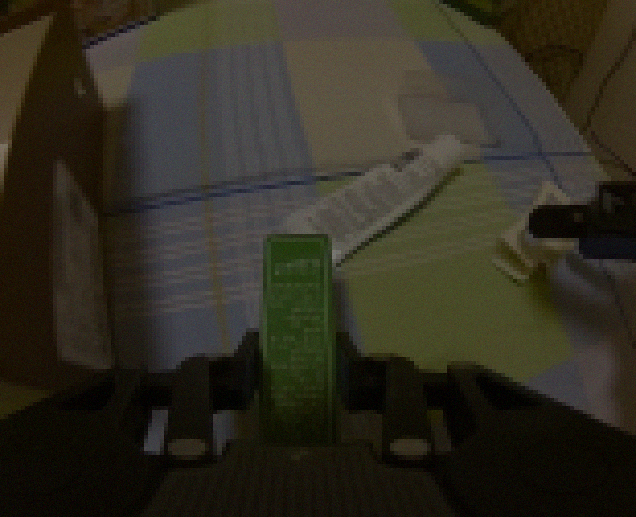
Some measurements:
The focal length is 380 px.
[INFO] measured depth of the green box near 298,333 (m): 0.14
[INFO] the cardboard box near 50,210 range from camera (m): 0.14
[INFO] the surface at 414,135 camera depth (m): 0.29
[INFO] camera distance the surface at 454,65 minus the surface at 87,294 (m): 0.18
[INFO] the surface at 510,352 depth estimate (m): 0.21
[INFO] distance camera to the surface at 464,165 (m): 0.28
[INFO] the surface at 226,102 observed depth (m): 0.28
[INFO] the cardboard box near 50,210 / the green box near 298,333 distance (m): 0.12
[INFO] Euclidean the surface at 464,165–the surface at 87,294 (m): 0.28
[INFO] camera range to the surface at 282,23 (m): 0.34
